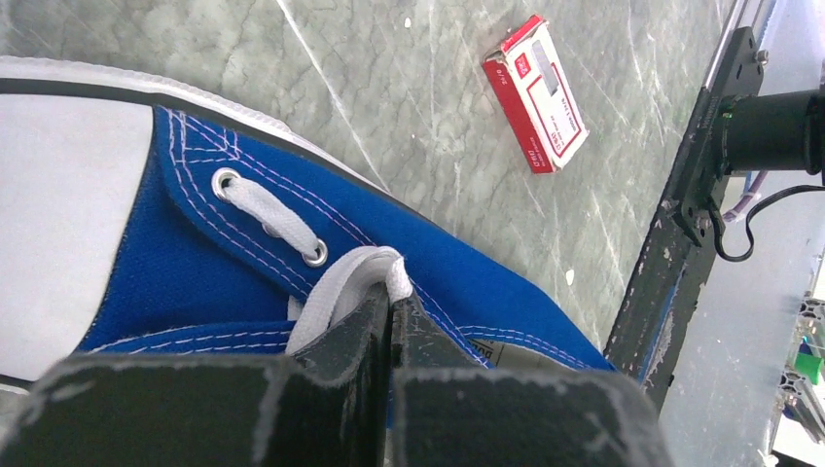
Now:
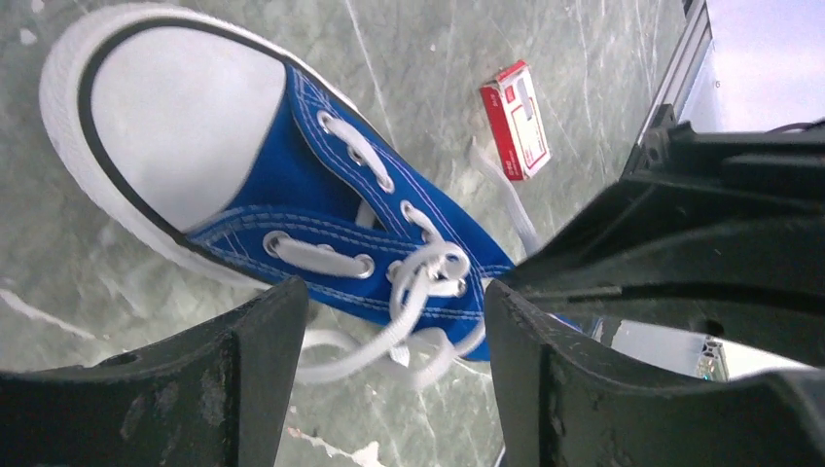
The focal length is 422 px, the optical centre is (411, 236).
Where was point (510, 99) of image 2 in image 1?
[523, 72]
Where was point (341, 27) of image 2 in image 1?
[268, 24]
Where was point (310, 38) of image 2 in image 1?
[224, 48]
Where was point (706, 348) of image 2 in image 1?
[805, 308]
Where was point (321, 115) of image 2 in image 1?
[220, 176]
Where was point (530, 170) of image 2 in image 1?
[561, 158]
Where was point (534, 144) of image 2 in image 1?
[563, 123]
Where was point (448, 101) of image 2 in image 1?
[440, 90]
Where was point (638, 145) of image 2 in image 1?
[706, 89]
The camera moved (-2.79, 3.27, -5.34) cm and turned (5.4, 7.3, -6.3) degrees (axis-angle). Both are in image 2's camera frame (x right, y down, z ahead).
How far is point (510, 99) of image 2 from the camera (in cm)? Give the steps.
Same point in image 1: (523, 72)
Lens distortion: small
With the camera's turn undone = (523, 72) rotated by (-5.4, -7.3, 6.3) degrees = (479, 129)
Disparity in x = 479 − 510 = -31 px
Pixels from centre = 479 − 411 = 68 px
Depth = (focal length × move right − pixels from centre × move ahead) / disparity = (422 × (-2.79) − 68 × (-5.34)) / (-31) = (-1177.38 − (-363.12)) / (-31) = -814.26 / (-31) = 26.3 cm
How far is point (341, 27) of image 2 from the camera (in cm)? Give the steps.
Same point in image 1: (268, 24)
Lens distortion: small
With the camera's turn undone = (268, 24) rotated by (-5.4, -7.3, 6.3) degrees = (236, 46)
Disparity in x = 236 − 341 = -105 px
Pixels from centre = 236 − 411 = -175 px
Depth = (focal length × move right − pixels from centre × move ahead) / disparity = (422 × (-2.79) − (-175) × (-5.34)) / (-105) = (-1177.38 − 934.5) / (-105) = -2111.88 / (-105) = 20.1 cm
